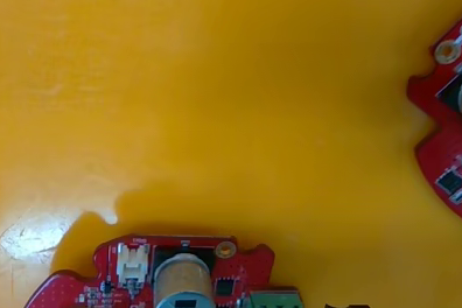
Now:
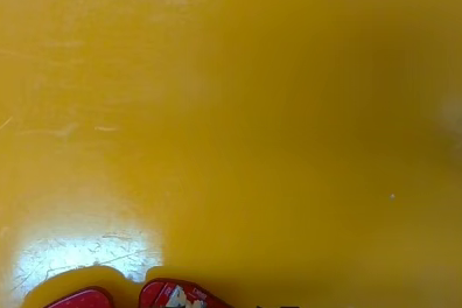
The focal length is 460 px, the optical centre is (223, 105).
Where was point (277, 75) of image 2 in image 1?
[228, 45]
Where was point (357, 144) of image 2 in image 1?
[294, 102]
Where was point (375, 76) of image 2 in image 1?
[307, 47]
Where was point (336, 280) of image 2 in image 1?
[280, 217]
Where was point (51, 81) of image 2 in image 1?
[43, 49]
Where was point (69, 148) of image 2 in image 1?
[57, 106]
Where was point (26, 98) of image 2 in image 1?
[21, 64]
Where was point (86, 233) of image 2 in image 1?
[72, 179]
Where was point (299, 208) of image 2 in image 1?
[248, 156]
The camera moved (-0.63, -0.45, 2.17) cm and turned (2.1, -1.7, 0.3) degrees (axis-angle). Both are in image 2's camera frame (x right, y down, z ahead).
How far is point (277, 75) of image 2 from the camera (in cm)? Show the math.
In image 1: (228, 45)
Lens distortion: small
With the camera's turn undone = (228, 45) rotated by (-2.1, 1.7, -0.3) degrees = (241, 62)
Disparity in x = 241 - 277 = -36 px
Pixels from centre = 241 - 223 = 18 px
Depth = (focal length * move right - pixels from centre * move ahead) / disparity = (460 * (-0.63) - 18 * 2.17) / (-36) = (-289.8 - 39.06) / (-36) = -328.86 / (-36) = 9.1 cm
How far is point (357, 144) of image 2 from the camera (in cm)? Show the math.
In image 1: (294, 102)
Lens distortion: small
With the camera's turn undone = (294, 102) rotated by (-2.1, 1.7, -0.3) degrees = (308, 118)
Disparity in x = 308 - 357 = -49 px
Pixels from centre = 308 - 223 = 85 px
Depth = (focal length * move right - pixels from centre * move ahead) / disparity = (460 * (-0.63) - 85 * 2.17) / (-49) = (-289.8 - 184.45) / (-49) = -474.25 / (-49) = 9.7 cm
